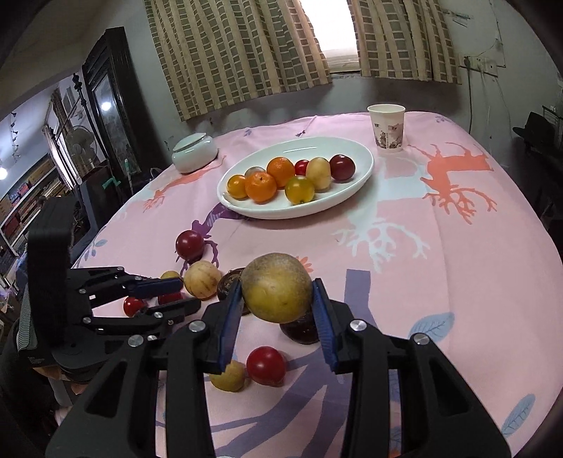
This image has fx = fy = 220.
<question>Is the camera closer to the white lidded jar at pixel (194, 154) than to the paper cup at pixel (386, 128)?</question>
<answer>No.</answer>
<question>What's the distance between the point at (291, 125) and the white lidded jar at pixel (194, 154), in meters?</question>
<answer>About 0.298 m, straight-line.</answer>
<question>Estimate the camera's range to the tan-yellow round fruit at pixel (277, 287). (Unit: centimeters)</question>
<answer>Around 10.5 cm.</answer>
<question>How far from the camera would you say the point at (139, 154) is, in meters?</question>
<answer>I'd estimate 1.265 m.</answer>
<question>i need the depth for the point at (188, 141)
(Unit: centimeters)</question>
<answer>About 53.4 cm.</answer>
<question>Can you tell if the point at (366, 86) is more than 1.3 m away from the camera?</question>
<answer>No.</answer>
